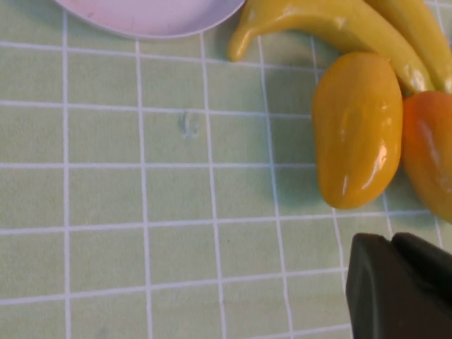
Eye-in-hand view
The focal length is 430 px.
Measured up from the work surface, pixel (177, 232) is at 0 millimetres.
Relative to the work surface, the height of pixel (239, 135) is 0 millimetres.
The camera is 282 millimetres above the work surface.
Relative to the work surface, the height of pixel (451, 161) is 47 millimetres.
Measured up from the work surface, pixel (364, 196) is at 39 millimetres.
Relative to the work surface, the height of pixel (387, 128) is 53 millimetres.
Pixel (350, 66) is 40 millimetres above the work surface.
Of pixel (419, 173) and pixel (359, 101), pixel (359, 101) is higher.
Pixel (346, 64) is 37 millimetres above the work surface.
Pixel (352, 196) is 37 millimetres above the work surface.
